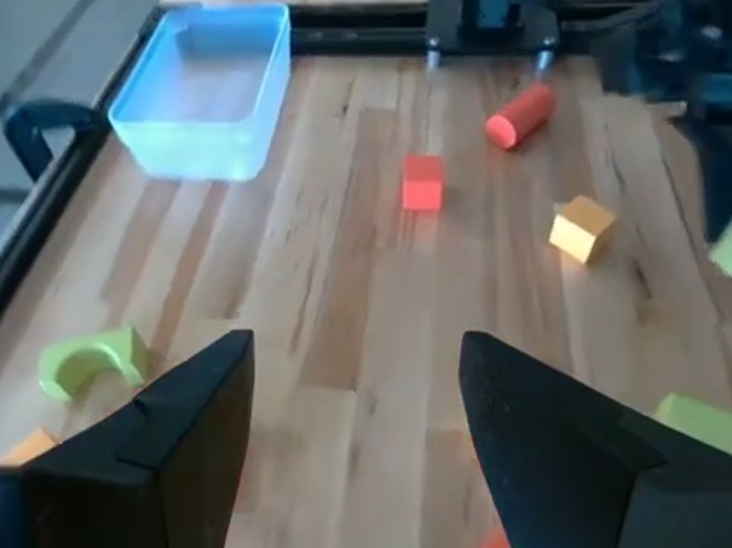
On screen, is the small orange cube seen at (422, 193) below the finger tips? no
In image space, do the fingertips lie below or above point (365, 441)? above
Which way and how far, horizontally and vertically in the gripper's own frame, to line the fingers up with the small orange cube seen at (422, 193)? 70 mm to the right, 42 mm down
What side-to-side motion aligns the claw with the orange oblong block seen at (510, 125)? 149 mm to the right
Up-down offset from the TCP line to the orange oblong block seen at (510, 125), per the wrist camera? 4 mm up
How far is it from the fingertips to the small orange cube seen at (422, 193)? 338 mm
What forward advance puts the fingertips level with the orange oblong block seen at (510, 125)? 375 mm
